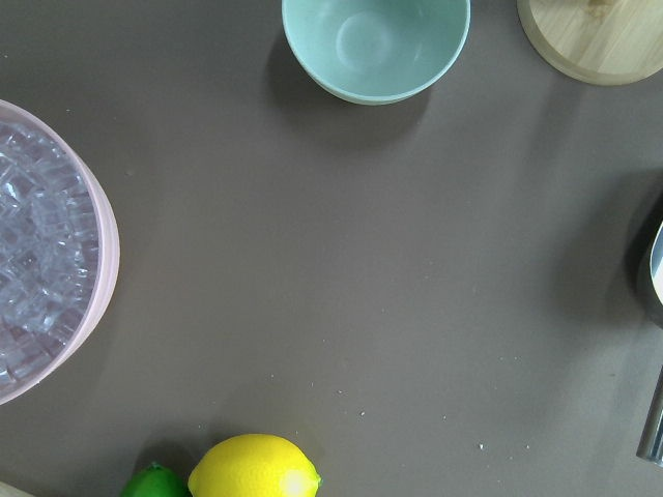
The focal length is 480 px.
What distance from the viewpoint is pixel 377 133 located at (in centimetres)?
39.7

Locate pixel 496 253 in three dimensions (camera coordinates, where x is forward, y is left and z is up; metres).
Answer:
(0.392, -0.134, -0.005)

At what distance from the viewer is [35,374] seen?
0.311 meters

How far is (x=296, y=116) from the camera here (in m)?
0.397

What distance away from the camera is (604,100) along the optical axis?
40.0 cm

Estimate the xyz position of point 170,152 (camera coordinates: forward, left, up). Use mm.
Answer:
(394, 134, 78)

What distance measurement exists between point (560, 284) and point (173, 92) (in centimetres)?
35.5

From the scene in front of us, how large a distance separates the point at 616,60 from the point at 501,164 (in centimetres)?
12.6

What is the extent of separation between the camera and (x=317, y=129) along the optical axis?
396mm

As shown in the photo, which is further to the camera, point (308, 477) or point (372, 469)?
point (372, 469)

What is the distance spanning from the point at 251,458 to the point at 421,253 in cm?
20.0

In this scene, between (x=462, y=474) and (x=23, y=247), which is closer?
(x=23, y=247)

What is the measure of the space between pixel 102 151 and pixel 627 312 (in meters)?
0.449

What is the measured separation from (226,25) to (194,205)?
0.505 feet

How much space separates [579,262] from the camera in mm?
392

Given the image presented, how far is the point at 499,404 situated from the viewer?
1.264 ft

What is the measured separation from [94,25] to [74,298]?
234 millimetres

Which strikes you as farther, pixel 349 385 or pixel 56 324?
pixel 349 385

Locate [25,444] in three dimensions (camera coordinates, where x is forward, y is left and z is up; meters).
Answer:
(0.380, 0.245, -0.158)

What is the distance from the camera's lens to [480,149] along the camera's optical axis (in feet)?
1.301

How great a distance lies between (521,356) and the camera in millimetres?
387
